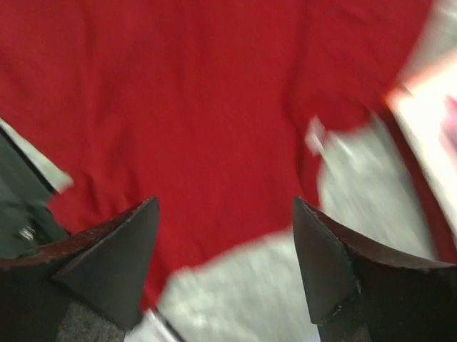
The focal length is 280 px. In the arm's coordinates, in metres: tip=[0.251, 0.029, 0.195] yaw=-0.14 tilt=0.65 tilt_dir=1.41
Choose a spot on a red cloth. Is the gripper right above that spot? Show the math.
Red cloth: pixel (183, 102)
Where the gripper would land: (228, 150)
Offset right in the picture ≈ -0.050 m
Offset up in the picture ≈ 0.055 m
Picture right, in the arm's axes = (cos(yaw), sin(yaw)) = (cos(-0.14), sin(-0.14)) = (0.990, -0.140)
Picture up, in the arm's axes = (-sin(yaw), cos(yaw)) = (0.140, 0.990)
Move = offset right × picture right + offset up × picture up = -0.050 × (0.990, -0.140) + 0.055 × (0.140, 0.990) = (-0.042, 0.061) m
Target = tip + move = (0.251, 0.029) + (-0.042, 0.061) = (0.209, 0.090) m
Length of the move = √((-0.042)² + 0.061²) = 0.074 m
Lined up (within 0.02 m)? 0.074 ≥ 0.02, so no
